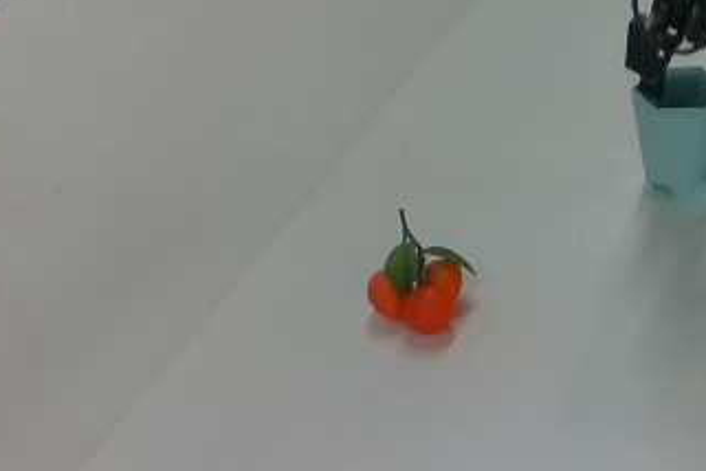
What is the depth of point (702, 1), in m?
1.16
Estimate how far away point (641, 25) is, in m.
1.12
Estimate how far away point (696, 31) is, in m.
1.23
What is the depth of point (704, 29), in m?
1.22
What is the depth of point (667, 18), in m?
1.13
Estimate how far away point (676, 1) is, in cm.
112.0
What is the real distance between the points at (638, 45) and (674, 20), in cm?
3.6
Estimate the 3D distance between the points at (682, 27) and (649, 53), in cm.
4.1
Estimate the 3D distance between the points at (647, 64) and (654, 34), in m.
0.04
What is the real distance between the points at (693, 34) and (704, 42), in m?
0.01
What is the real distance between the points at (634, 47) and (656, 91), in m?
0.07
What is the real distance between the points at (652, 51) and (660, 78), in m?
0.06
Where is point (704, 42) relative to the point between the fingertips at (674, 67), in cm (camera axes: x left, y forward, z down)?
-2.9, 0.8, -2.3
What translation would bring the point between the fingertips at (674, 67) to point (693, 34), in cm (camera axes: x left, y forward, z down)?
-1.9, 0.9, -3.2
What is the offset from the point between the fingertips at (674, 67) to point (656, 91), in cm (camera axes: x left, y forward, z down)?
1.9, -2.9, 2.5
